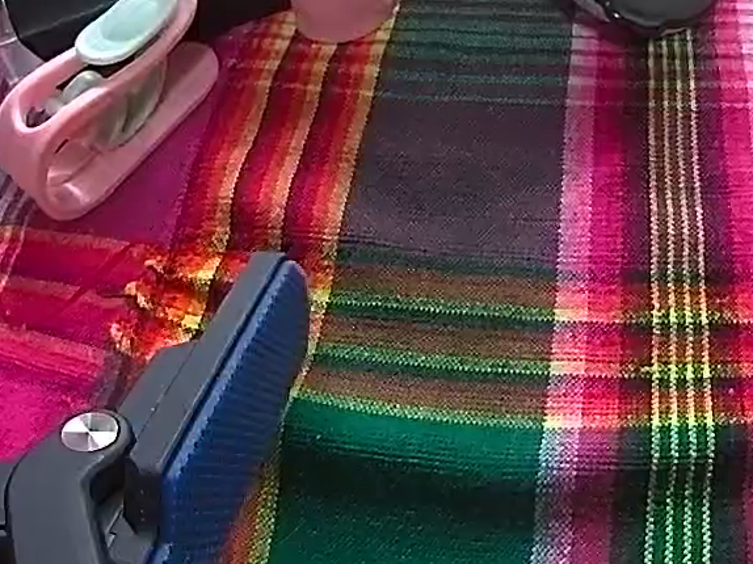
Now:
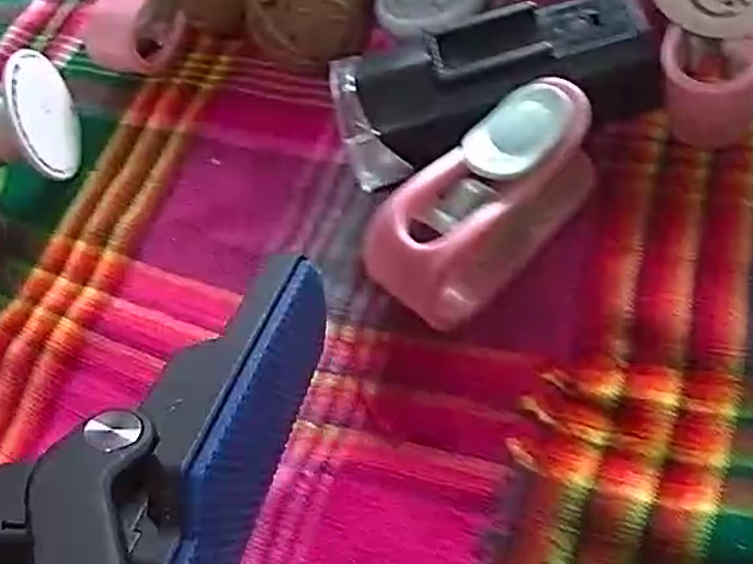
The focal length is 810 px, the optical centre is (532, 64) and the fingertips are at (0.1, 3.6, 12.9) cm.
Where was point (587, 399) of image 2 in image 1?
[183, 284]
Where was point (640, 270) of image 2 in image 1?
[248, 159]
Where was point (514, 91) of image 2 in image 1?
out of view
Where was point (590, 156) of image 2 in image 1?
[215, 53]
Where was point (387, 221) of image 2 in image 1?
[6, 112]
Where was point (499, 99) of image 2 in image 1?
out of view
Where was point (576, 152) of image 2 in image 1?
[189, 44]
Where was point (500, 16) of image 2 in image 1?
out of view
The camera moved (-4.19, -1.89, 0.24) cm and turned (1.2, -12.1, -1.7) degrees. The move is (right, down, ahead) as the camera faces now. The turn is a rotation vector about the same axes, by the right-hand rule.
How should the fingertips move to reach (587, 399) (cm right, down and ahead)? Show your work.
Same point in image 1: (183, 284)
Lens distortion: too large to triangulate
Estimated depth ≈ 13.0 cm
Right of the camera ≈ 0.9 cm
Down from the camera ≈ 5.7 cm
Offset = (right, down, depth) - fingertips = (0.9, 5.7, 13.0) - (0.1, 3.6, 12.9) = (0.8, 2.1, 0.1) cm
Between the fingers? no
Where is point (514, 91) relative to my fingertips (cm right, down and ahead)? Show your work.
Same point in image 1: out of view, so can't triangulate
Estimated depth ≈ 15.8 cm
Right of the camera = (x - centre x) × depth / focal length = (514 - 532) × 15.8 / 810 = -0.4 cm
Down from the camera = (y - centre y) × depth / focal length = (91 - 64) × 15.8 / 810 = 0.5 cm
Offset = (right, down, depth) - fingertips = (-0.4, 0.5, 15.8) - (0.1, 3.6, 12.9) = (-0.5, -3.1, 2.9) cm
Between the fingers? no
